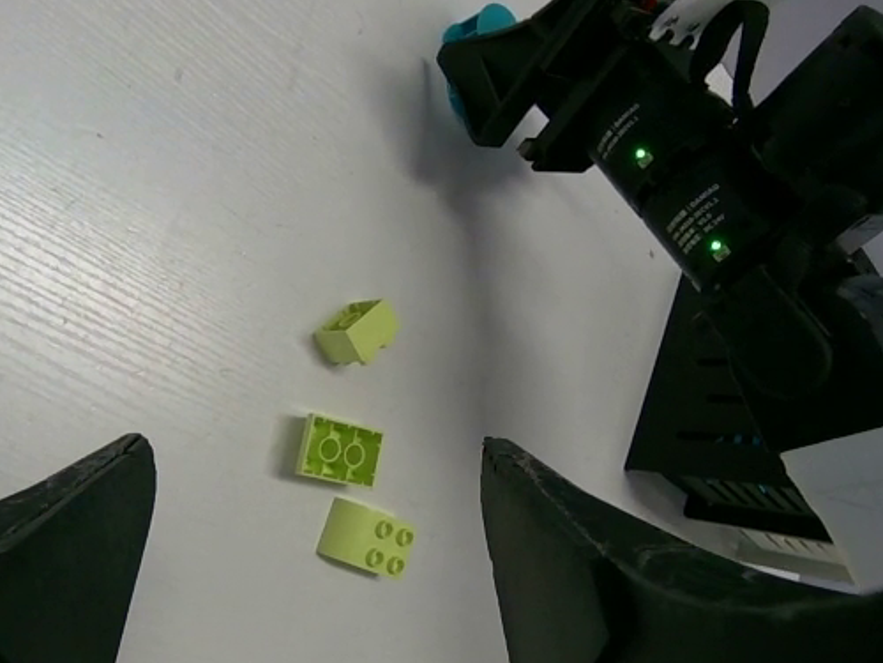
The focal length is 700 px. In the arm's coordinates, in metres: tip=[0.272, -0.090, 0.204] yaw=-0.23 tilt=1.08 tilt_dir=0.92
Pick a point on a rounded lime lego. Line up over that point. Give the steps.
Rounded lime lego: at (362, 536)
Going straight down, the gripper lands at: (62, 427)
Gap right in the picture ≈ 0.152 m
Gap up in the picture ≈ -0.060 m
Picture right, in the arm's axes = (cos(yaw), sin(yaw)) = (cos(-0.23), sin(-0.23)) = (0.974, -0.228)
Picture up, in the arm's axes = (-sin(yaw), cos(yaw)) = (0.228, 0.974)
Move = gap right × picture right + gap up × picture up = 0.152 × (0.974, -0.228) + (-0.060) × (0.228, 0.974) = (0.134, -0.093) m
Target = tip + move = (0.272, -0.090) + (0.134, -0.093) = (0.406, -0.183) m
Length of the move = √(0.134² + (-0.093)²) = 0.163 m
Lined up before the move (within 0.02 m)? 0.163 ≥ 0.02, so no
